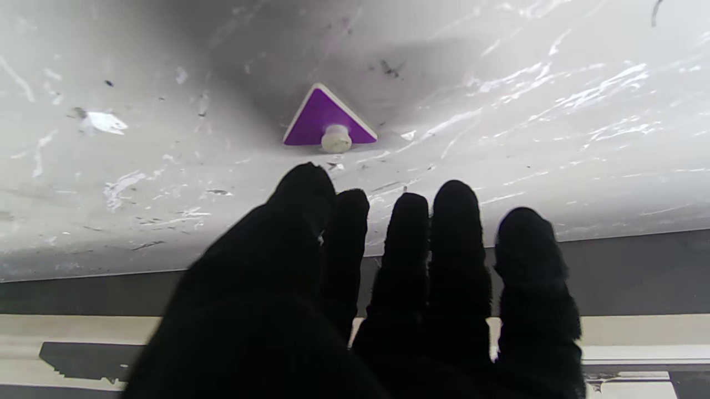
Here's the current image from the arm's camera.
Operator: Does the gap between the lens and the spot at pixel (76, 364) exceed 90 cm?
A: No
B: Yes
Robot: A
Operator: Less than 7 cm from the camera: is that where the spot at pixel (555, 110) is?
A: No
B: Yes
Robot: A
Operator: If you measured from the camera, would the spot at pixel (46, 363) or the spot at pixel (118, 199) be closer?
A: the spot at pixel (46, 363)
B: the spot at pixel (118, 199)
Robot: B
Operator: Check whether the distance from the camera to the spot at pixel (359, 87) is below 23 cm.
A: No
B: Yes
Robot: B
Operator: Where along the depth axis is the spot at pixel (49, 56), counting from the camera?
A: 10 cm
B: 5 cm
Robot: A
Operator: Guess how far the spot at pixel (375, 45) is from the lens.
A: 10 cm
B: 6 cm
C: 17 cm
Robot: A
